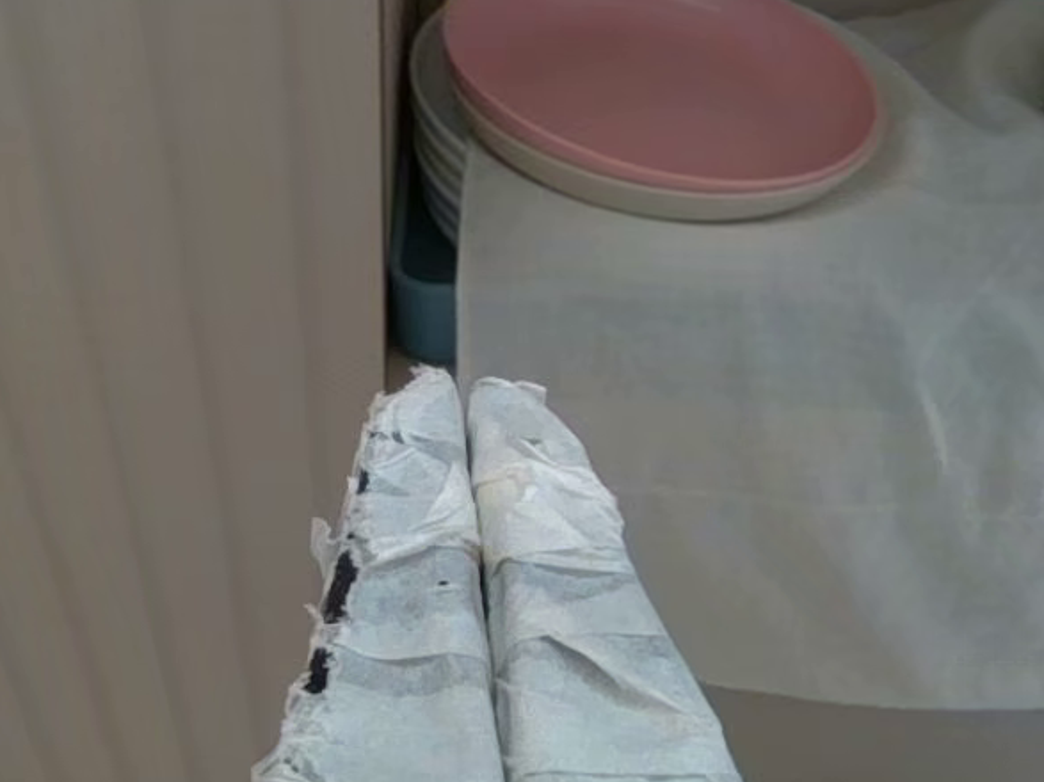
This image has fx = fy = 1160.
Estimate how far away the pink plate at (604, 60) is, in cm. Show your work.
Physical size ≈ 19.2 cm
Opposite edges: (442, 24), (877, 121)
Size in pixels = √((877 − 442)² + (121 − 24)²) = 446 px
Distance = focal length × physical size / size in pixels = 1160 × 19.2 / 446 = 49.9 cm
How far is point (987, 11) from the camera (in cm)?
60.2
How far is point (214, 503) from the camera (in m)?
0.52
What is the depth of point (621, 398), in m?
0.48
